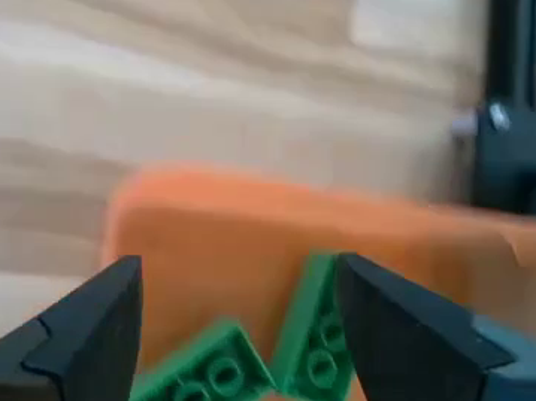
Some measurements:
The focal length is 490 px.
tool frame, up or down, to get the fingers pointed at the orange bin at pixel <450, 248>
Down.
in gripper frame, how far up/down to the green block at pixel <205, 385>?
Down: 82 mm.
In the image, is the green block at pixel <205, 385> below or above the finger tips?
Below.
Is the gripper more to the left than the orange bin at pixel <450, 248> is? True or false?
True.
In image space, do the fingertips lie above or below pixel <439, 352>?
Above.
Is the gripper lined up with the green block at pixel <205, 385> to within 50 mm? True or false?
False.
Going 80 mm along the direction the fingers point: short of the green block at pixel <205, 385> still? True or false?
False.
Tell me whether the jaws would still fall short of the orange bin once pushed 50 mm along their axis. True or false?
True.
